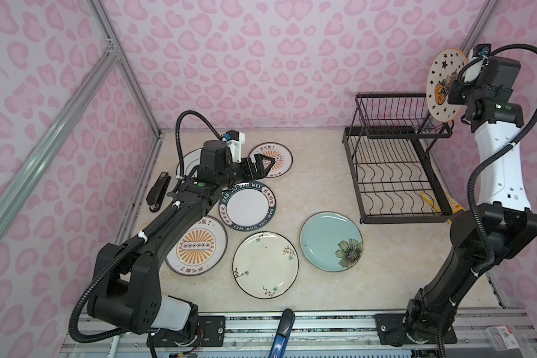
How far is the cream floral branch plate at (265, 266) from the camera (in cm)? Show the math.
Edge pixels: (242, 289), (288, 242)
Real size ≈ 19.5 cm
Apparent size = √((288 - 242)² + (289 - 242)²) = 66 px
Focal length ≈ 280 px
Depth = focal length · real size / apparent size = 280 · 19.5 / 66 = 82.7 cm
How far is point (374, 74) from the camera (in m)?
1.061
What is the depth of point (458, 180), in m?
1.062
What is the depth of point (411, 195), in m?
0.990
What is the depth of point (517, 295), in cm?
80.5
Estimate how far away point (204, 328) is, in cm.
74.8
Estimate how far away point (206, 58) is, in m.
1.016
